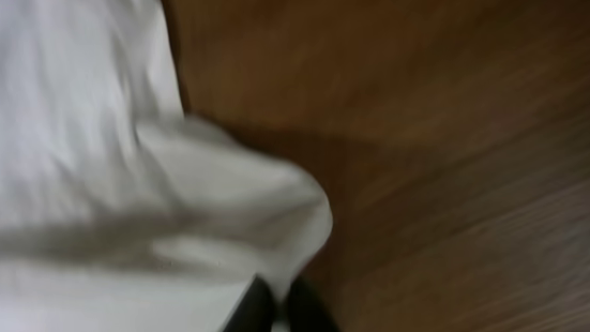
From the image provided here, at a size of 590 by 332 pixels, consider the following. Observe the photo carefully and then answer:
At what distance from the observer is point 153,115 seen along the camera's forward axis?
0.522 feet

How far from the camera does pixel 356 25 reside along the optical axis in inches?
5.99

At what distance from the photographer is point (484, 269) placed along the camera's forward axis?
155mm

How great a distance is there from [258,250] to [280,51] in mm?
90

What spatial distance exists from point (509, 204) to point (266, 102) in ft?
0.379

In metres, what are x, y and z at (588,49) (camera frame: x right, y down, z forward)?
(0.120, -0.048, 0.143)

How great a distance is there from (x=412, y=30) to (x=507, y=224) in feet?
0.307

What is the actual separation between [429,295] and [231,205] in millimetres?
99

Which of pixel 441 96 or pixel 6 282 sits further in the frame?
pixel 6 282

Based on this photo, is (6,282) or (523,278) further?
(6,282)

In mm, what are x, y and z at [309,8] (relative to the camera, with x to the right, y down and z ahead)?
(7, -70, 153)

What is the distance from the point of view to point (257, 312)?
0.227 ft

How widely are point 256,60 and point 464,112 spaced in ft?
0.309

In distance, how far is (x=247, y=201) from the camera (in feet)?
0.519

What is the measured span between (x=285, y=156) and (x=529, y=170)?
10.5 centimetres

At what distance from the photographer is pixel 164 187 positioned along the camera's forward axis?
0.160 meters

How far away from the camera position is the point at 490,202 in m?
0.152

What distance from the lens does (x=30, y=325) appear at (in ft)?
0.586

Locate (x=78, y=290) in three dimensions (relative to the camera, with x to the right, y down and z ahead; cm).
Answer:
(-10.4, 6.0, 16.4)

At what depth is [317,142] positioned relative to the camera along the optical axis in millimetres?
158

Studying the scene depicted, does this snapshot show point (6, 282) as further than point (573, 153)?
Yes
